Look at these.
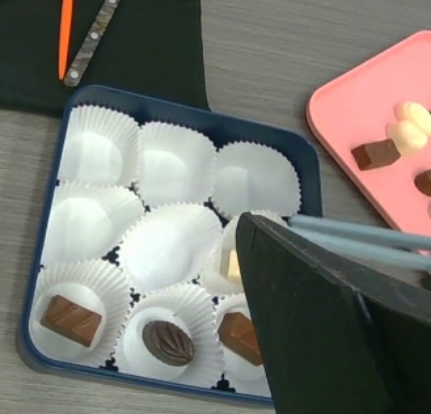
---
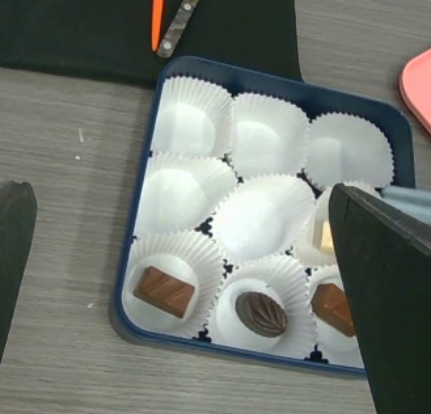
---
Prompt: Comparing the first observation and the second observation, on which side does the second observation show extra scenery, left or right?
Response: left

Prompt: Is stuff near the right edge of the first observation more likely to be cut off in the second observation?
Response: yes

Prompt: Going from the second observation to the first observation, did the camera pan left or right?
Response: right

